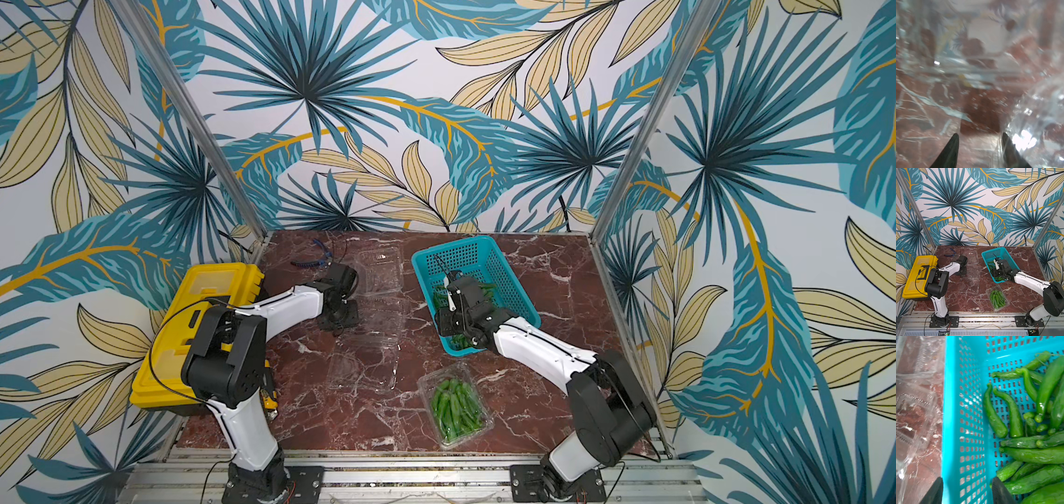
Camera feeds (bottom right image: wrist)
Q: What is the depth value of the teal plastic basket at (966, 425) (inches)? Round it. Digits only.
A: 6
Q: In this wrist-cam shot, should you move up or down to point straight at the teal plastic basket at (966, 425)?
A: up
